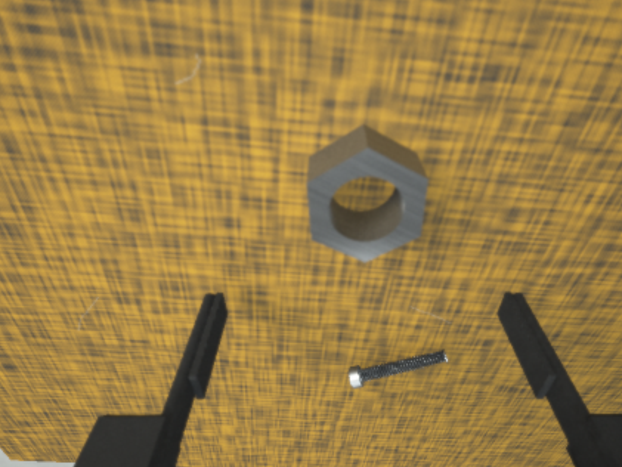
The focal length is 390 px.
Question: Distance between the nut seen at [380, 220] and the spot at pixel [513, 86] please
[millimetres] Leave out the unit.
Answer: 41

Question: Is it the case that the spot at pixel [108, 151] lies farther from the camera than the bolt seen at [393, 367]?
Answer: no

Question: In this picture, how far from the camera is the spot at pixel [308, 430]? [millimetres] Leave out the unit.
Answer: 168

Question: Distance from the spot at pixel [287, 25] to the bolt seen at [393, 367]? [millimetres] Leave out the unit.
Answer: 108

